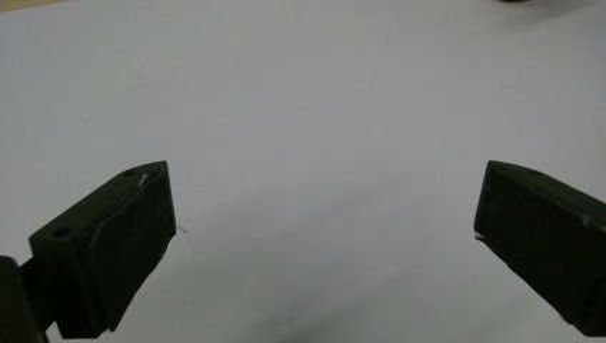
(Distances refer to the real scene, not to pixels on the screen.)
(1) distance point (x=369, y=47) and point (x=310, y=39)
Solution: 4.9cm.
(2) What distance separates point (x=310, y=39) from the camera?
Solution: 26.0cm.
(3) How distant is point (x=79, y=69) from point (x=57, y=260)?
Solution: 23.2cm.
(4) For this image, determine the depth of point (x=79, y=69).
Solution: 23.0cm.
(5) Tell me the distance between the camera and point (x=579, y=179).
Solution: 17.8cm.
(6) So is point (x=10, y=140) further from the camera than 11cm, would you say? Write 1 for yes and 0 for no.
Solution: 1
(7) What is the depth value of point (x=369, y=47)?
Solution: 25.4cm.
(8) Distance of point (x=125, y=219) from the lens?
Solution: 6.9cm.
